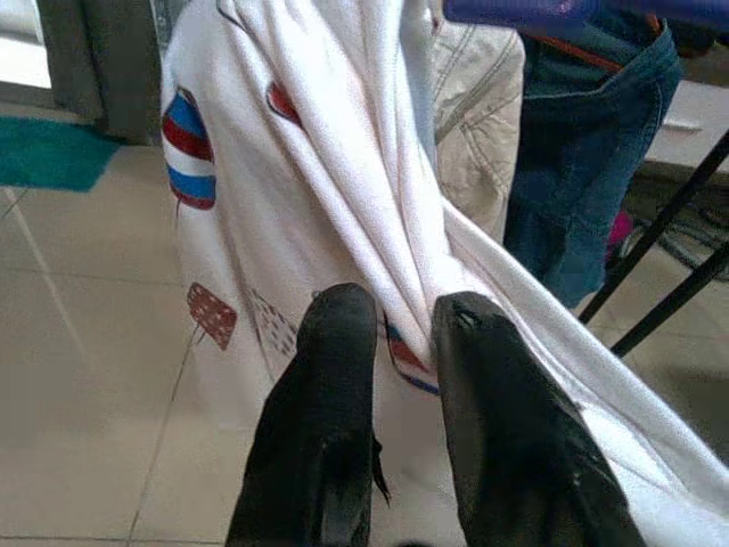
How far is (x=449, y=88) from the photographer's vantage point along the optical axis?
49.9 centimetres

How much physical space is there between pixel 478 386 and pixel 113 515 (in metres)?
0.89

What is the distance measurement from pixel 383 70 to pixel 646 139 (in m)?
0.52

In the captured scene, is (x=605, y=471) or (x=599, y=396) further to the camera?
(x=599, y=396)

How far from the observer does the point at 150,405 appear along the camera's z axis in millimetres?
877

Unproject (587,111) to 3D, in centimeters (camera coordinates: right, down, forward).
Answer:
(24.6, -18.5, 52.3)

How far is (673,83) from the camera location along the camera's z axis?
0.48 meters

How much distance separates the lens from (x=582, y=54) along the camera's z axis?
530 millimetres

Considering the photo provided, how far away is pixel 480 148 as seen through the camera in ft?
1.74

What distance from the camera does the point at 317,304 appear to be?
3.70 inches

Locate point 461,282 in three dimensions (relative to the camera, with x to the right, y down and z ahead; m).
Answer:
(0.021, 0.002, 0.106)

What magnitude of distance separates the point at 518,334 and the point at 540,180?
1.996 feet

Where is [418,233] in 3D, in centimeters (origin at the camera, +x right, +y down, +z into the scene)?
(1.1, -0.9, 10.4)

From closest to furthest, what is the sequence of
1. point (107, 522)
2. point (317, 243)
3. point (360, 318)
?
point (360, 318), point (317, 243), point (107, 522)

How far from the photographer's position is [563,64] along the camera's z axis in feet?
1.85

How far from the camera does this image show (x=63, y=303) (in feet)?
3.22

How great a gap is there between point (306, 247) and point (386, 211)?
41 millimetres

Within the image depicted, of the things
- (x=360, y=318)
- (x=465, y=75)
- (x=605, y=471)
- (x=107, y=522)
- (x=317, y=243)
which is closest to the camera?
(x=605, y=471)

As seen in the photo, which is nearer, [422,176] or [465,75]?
[422,176]

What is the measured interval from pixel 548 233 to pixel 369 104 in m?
0.57

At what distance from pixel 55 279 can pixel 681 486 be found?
1194 mm

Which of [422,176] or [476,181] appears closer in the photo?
[422,176]

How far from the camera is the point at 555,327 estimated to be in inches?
4.27
